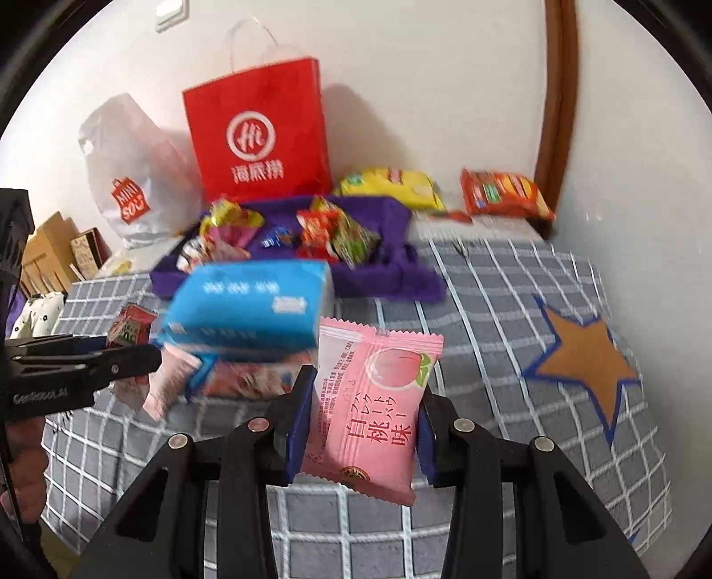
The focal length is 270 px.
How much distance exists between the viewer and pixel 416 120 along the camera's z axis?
436 millimetres

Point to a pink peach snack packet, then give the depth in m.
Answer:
[374, 401], 0.093 m

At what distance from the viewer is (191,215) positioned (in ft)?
1.43

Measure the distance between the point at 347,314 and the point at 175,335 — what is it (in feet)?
0.58

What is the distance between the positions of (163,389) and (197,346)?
2.23 inches

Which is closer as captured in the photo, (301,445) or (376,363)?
(301,445)

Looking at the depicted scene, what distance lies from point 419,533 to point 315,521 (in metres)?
0.07

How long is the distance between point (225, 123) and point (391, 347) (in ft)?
1.45

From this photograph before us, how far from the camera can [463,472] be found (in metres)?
0.06

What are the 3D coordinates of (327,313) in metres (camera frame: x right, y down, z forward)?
(-0.030, 0.009, 0.243)

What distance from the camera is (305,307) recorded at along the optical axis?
213 mm

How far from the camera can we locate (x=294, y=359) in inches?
8.16

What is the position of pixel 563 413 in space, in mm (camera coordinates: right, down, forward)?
(178, 97, 179)

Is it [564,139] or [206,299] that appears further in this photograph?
[564,139]

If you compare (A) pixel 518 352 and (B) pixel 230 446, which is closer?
(B) pixel 230 446

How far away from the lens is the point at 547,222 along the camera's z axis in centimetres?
50.1

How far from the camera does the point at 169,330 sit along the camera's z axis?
208 mm

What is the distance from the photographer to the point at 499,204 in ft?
1.43
